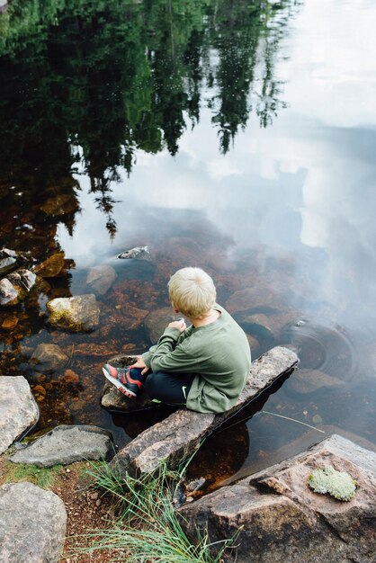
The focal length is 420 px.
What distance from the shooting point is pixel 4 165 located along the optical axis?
1039cm

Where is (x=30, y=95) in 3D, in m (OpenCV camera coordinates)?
(-5.69, -6.69, 15.22)

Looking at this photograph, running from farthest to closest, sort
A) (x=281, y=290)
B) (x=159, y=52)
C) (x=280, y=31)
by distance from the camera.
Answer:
1. (x=280, y=31)
2. (x=159, y=52)
3. (x=281, y=290)

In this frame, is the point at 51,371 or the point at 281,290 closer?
the point at 51,371

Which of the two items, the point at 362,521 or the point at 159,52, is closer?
the point at 362,521

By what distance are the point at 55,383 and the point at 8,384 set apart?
0.67 m

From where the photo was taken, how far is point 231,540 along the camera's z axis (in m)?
2.83

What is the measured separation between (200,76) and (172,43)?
26.0 feet

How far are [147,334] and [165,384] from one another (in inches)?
68.7

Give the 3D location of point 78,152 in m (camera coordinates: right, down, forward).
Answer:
(-2.93, -3.46, 11.32)

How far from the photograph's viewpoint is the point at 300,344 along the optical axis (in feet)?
19.1

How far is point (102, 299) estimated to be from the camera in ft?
22.2

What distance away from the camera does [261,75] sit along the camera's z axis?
17547mm

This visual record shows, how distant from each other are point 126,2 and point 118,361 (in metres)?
40.8

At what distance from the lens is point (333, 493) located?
2914 millimetres

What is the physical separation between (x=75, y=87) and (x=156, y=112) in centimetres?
438

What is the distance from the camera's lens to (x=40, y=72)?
17906 mm

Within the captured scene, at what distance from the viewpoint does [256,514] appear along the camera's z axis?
2.84m

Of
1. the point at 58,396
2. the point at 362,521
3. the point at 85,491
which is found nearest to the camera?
the point at 362,521

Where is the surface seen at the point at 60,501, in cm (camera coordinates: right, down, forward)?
(-104, 180, 346)

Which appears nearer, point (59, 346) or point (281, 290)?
point (59, 346)

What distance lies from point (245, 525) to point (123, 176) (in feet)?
30.0

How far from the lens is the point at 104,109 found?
1417 cm
